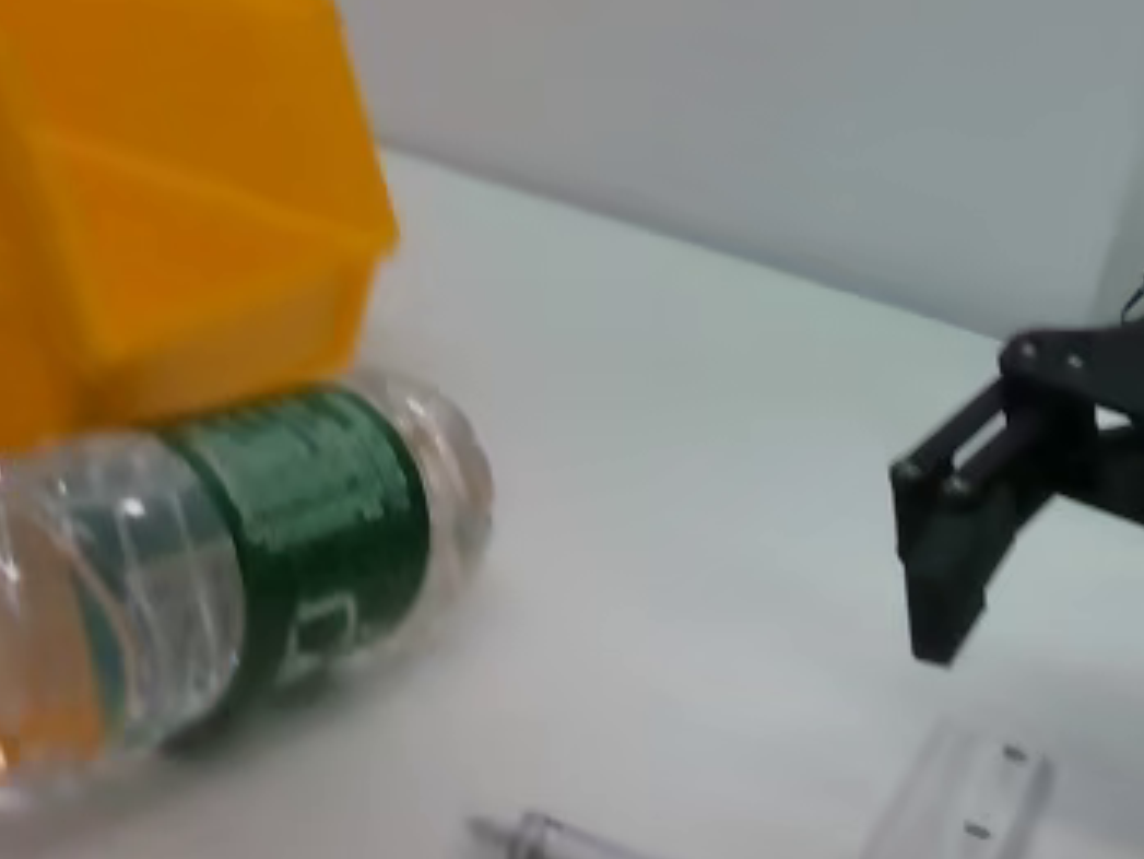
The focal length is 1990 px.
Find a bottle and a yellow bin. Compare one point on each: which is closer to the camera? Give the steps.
Bottle: at (113, 591), depth ≈ 35.9 cm
Yellow bin: at (96, 185), depth ≈ 53.7 cm
Comparison: 35.9 < 53.7
Closer to the camera: bottle
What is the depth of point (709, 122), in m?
0.831
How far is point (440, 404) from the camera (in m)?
0.449
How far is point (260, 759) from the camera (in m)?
0.398
